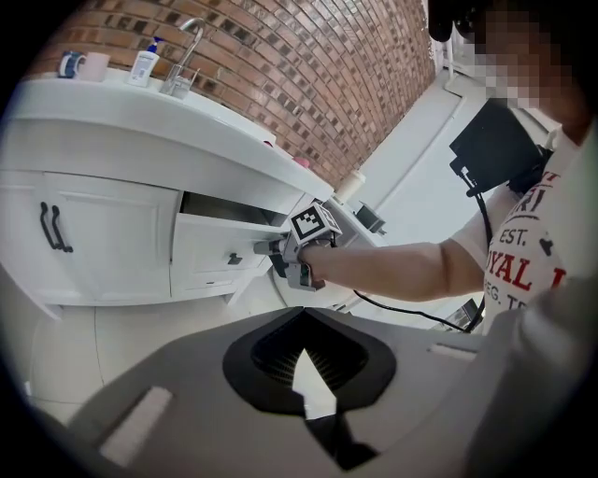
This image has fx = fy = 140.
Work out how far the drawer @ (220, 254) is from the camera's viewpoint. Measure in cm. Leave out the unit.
37.7
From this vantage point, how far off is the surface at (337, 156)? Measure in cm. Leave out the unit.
114.3
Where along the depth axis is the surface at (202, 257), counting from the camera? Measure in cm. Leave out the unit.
34.3
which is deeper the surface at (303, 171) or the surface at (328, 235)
surface at (303, 171)
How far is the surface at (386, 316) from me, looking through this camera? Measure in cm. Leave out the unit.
100.4
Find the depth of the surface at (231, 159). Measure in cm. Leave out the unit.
20.7
